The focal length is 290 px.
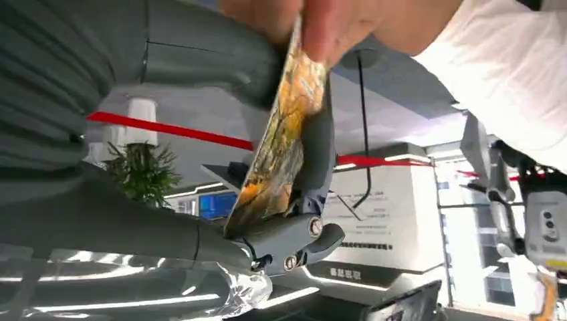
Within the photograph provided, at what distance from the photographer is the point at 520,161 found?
142.0 cm

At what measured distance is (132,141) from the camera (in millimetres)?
3022

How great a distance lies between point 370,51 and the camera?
2.111 m

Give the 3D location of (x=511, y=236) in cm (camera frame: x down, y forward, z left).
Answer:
(38.7, 149.5, -119.1)

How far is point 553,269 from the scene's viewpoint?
1251mm

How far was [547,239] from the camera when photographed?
4.197 feet

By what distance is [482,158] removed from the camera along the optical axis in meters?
2.863

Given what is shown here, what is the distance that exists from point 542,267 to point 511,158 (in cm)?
52.4

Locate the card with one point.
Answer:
(278, 144)

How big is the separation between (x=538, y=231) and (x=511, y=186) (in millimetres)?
320

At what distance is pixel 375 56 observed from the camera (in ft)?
7.121

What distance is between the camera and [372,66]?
2.320m

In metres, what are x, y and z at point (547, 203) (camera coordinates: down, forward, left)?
(0.185, 1.289, -1.188)
